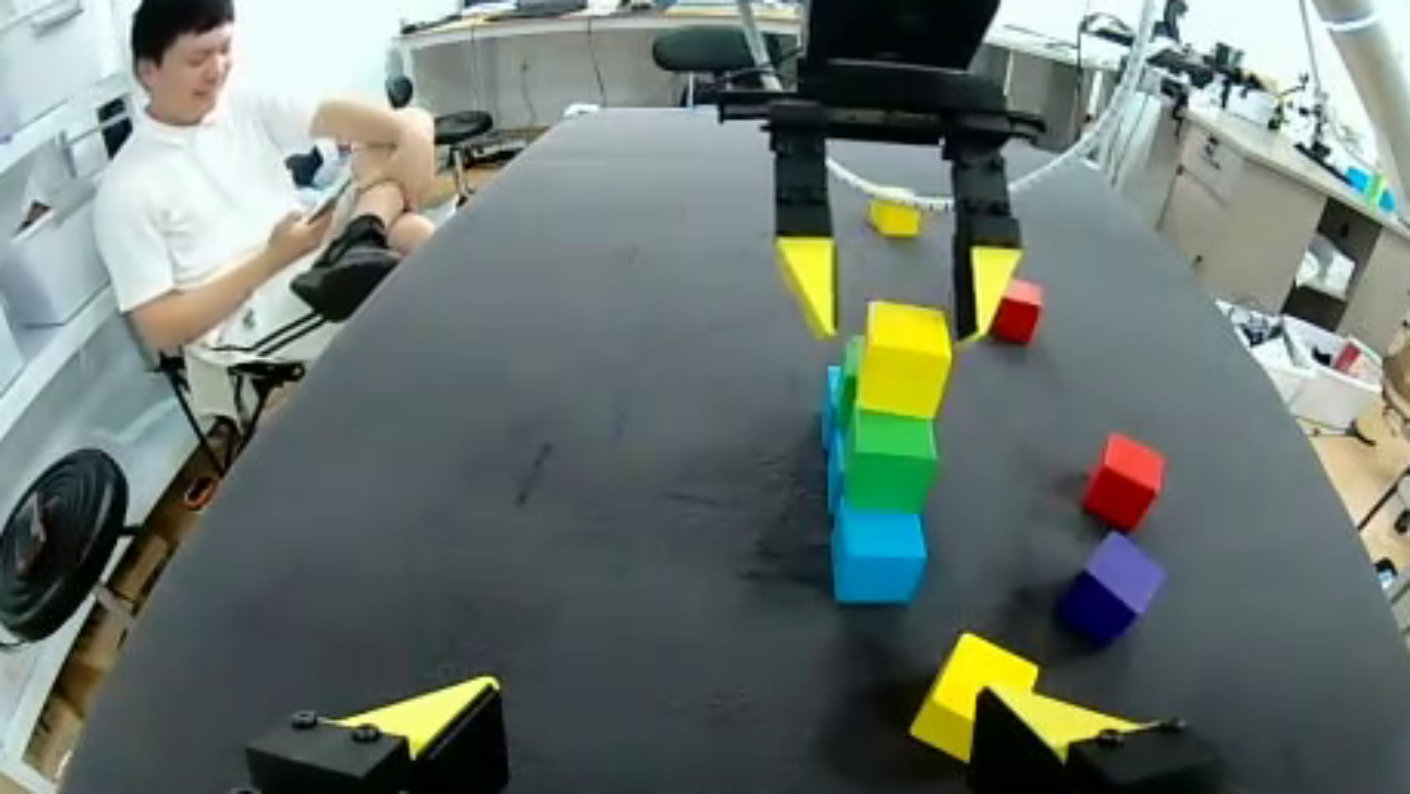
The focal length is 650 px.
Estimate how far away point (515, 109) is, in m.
2.709
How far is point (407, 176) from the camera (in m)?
1.017
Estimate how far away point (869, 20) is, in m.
0.195
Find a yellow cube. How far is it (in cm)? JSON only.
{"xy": [906, 346], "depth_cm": 21.9}
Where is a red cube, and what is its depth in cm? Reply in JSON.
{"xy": [1125, 484], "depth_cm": 26.4}
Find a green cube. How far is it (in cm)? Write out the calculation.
Pixel: (894, 447)
Endpoints: (886, 508), (895, 416)
Span in pixels = √((895 − 886)² + (508 − 416)²) = 92 px
Real span ≈ 3.4 cm
Depth = focal length × real span / span in pixels = 650 × 3.4 / 92 = 24.0 cm
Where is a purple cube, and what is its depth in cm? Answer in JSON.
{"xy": [1119, 580], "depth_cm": 22.0}
